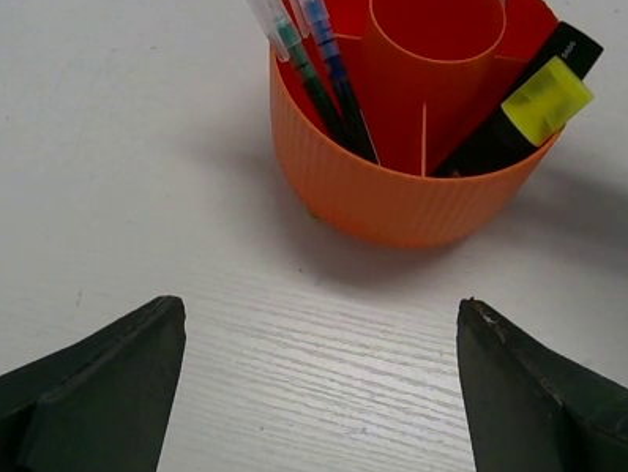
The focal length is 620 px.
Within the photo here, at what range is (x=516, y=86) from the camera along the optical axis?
276 millimetres

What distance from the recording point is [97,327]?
323 mm

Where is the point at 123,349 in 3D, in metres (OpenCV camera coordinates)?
(-0.034, 0.020, 0.112)

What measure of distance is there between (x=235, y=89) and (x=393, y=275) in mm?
156

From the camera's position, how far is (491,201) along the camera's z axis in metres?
0.29

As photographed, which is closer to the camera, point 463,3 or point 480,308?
point 480,308

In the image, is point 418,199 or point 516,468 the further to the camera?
point 418,199

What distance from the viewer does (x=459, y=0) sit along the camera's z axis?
29.1cm

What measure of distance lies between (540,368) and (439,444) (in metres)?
0.23

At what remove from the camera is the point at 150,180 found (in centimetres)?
36.2

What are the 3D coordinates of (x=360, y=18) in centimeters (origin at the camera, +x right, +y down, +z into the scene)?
(2.7, -12.3, 35.0)

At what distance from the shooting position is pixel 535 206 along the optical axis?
1.215 feet

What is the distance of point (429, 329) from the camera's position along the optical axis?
0.33 metres

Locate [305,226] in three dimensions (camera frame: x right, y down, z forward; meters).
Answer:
(-0.005, -0.005, 0.355)

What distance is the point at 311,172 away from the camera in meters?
0.30

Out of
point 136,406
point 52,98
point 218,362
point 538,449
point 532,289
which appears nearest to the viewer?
point 538,449

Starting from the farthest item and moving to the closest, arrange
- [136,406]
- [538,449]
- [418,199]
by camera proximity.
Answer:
1. [418,199]
2. [136,406]
3. [538,449]

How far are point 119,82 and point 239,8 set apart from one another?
3.86 inches

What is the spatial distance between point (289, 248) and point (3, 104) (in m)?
0.20

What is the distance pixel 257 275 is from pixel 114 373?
232 millimetres

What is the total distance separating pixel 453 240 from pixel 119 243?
7.16 inches

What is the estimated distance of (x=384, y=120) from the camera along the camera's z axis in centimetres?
29.1

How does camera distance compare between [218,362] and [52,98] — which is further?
[52,98]
